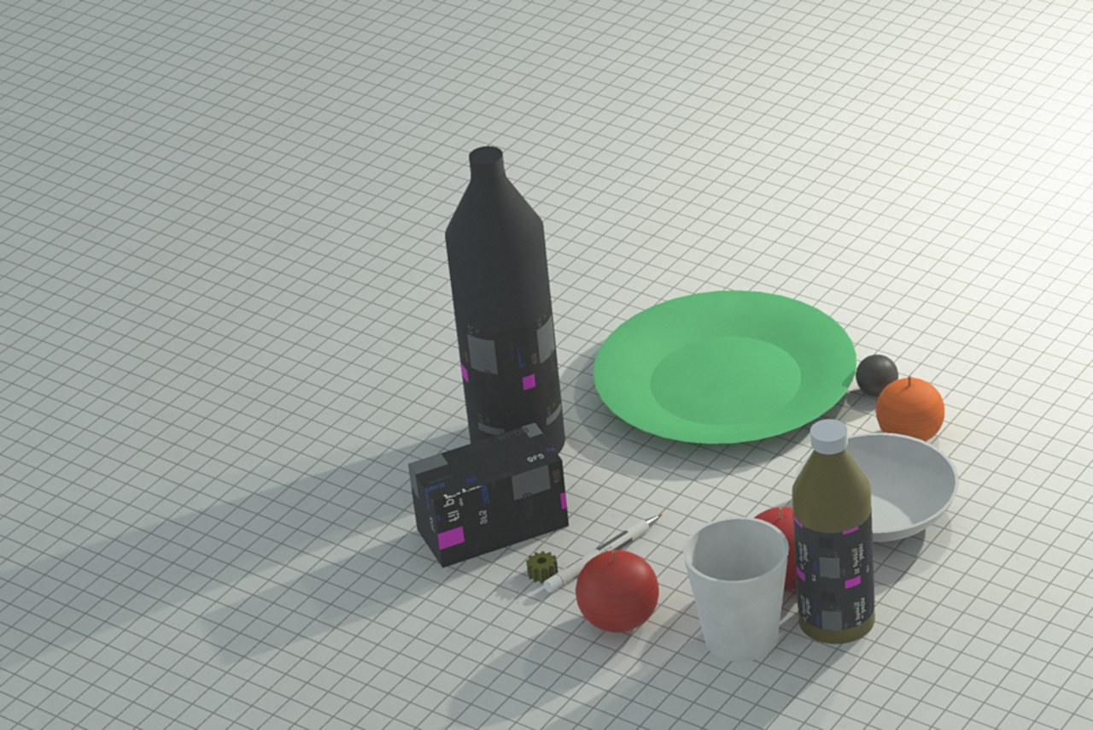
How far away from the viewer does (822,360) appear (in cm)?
295.5

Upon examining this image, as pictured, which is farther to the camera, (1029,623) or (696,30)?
(696,30)

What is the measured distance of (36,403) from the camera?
3.03 metres

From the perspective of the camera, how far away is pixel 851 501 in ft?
8.41

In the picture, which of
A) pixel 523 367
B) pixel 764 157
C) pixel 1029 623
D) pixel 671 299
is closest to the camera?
pixel 1029 623

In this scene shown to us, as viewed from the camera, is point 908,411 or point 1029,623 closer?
point 1029,623

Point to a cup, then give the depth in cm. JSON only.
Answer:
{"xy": [738, 585], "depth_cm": 256.8}

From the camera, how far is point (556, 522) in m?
2.79

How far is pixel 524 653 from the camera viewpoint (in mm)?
2665

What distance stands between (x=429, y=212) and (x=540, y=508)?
562 mm

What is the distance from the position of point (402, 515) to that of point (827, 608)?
0.43 meters

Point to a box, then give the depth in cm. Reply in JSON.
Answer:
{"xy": [488, 495], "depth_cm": 274.6}

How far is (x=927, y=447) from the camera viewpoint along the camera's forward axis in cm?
279.5

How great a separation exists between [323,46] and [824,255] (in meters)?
0.73

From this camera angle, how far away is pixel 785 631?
8.726 ft

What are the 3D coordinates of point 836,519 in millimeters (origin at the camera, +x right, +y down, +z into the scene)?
(236, 125, 2564)

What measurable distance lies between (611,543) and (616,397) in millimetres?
210

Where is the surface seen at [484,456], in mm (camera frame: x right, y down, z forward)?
(-54, 80, 2771)

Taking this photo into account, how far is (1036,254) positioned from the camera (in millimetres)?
3090
